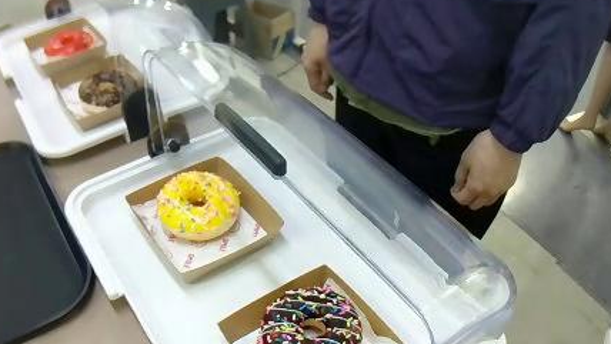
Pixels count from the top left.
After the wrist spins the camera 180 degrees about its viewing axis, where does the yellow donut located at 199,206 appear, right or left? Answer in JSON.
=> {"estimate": "right"}
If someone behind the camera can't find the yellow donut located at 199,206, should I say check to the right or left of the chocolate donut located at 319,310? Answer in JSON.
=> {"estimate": "left"}
